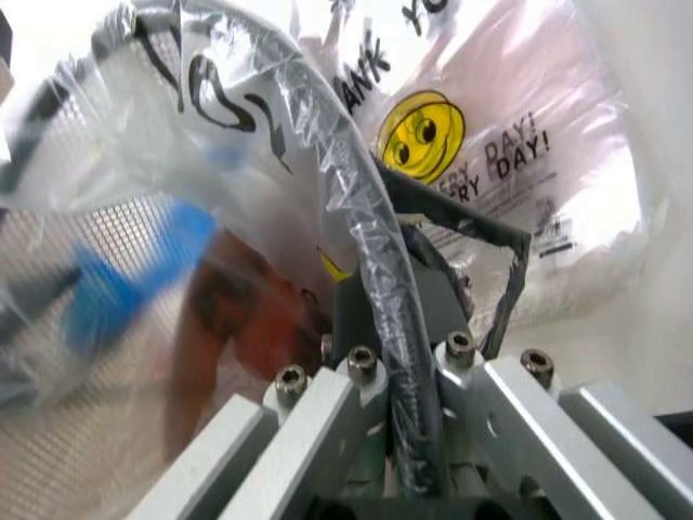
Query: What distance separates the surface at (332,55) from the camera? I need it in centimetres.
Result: 40.5
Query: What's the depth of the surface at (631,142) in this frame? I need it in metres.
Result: 0.259
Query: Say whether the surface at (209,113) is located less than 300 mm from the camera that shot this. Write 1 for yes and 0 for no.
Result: 1
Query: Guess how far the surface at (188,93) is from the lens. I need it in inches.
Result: 4.9
